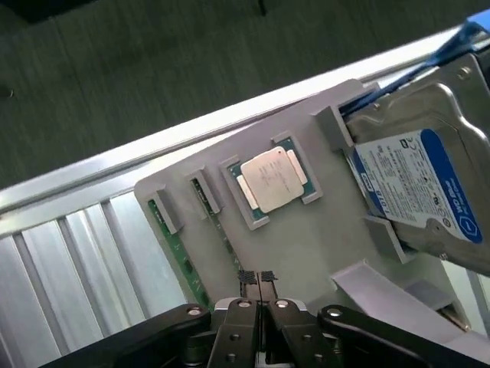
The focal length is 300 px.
1. What's the actual width across the processor chip at (269, 174)?
0.038 m
2. Please tell me the depth of the processor chip at (269, 174) as seen from the camera.
0.235 m
